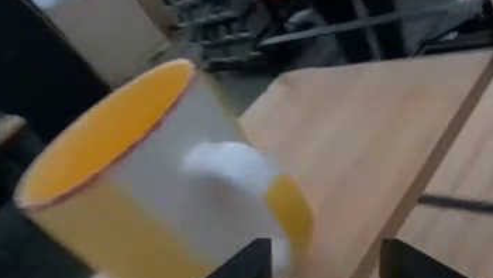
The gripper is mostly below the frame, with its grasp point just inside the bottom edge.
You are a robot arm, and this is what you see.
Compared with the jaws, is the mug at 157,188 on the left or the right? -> left
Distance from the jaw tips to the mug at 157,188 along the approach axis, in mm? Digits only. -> 58
